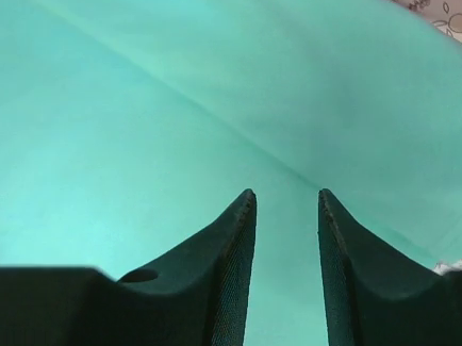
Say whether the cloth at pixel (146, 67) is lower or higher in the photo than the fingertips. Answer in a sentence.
In the photo, the cloth at pixel (146, 67) appears higher than the fingertips.

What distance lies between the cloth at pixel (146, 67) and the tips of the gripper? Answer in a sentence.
The gap between the jaw tips and the cloth at pixel (146, 67) is about 12.2 cm.

